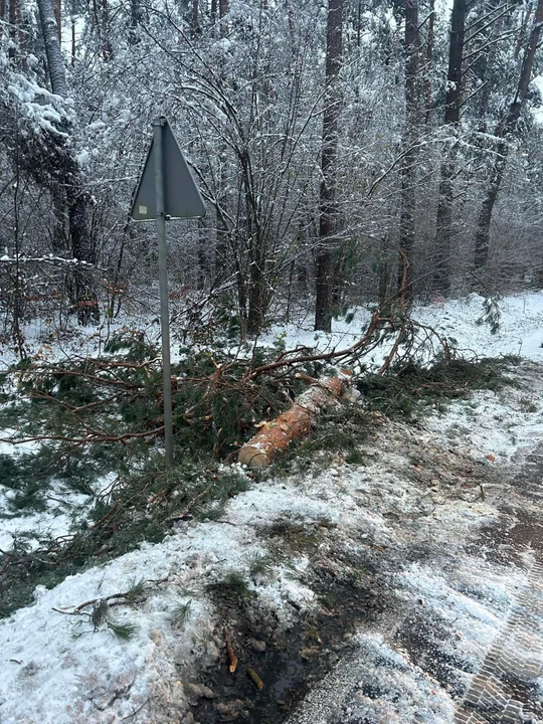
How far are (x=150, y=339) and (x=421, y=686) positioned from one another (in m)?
7.69

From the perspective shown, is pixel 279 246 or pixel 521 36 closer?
pixel 279 246

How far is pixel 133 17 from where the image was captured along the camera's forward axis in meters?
8.76

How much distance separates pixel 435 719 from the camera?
2146mm

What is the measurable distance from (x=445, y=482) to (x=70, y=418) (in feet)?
12.0

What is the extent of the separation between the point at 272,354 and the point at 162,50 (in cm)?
543

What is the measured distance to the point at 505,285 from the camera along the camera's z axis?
608 inches

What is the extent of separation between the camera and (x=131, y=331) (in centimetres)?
823

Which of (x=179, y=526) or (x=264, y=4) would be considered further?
(x=264, y=4)

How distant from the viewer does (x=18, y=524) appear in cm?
379

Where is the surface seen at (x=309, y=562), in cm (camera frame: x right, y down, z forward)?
(23, 122, 316)

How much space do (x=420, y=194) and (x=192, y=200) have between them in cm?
968

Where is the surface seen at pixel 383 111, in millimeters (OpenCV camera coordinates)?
(2320, -5191, 10711)

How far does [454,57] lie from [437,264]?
573 centimetres

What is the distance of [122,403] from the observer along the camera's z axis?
5816mm

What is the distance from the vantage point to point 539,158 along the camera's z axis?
25.8 metres

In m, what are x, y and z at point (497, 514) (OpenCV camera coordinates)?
(1.71, 1.15, 3.92)

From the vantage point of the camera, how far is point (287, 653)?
254 cm

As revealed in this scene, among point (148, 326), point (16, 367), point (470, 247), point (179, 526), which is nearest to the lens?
point (179, 526)

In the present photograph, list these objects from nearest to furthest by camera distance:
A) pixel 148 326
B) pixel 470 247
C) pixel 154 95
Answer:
pixel 154 95, pixel 148 326, pixel 470 247

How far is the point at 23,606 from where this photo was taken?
271cm

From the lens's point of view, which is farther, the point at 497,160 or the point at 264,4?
the point at 497,160

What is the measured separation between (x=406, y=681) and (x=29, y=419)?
4388 mm
